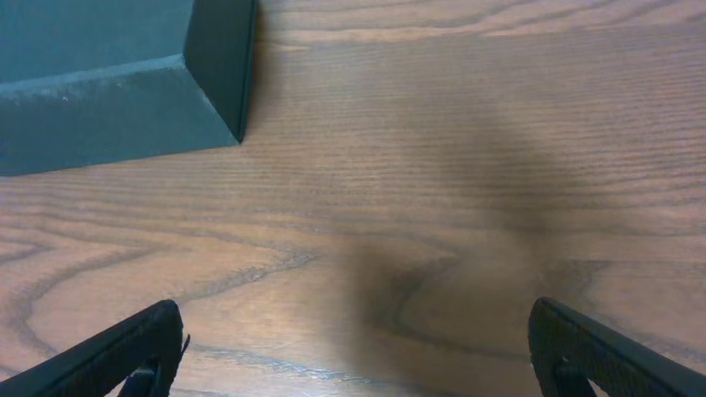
How far sideways must you move the gripper to be aligned with the container at 111,66, in centimetres?
left by 13 centimetres
How far must the end effector move forward until its tips are level with the container at 111,66, in centimetres?
14 centimetres
